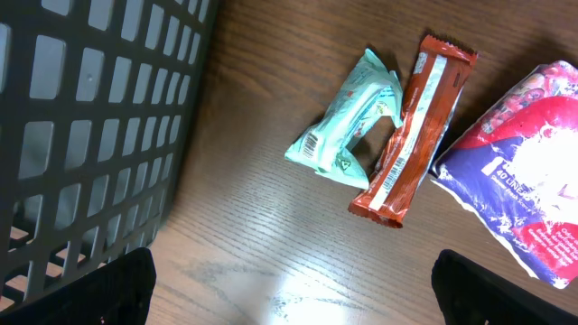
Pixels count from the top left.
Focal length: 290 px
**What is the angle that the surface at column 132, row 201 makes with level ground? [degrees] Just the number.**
83

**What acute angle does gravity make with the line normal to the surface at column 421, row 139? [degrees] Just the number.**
21

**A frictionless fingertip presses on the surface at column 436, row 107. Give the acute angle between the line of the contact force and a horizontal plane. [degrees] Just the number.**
79

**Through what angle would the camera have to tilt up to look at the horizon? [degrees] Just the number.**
78

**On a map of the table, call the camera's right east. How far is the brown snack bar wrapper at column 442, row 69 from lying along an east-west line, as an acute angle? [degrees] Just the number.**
68

